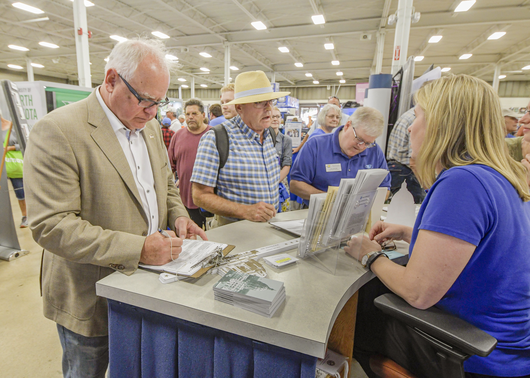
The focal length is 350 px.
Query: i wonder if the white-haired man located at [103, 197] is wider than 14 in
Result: Yes.
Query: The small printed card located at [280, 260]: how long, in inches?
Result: 4.3
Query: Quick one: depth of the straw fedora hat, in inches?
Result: 62.8
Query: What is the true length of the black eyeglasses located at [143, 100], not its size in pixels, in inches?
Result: 6.6
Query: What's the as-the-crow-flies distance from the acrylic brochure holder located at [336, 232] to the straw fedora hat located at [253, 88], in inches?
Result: 31.6
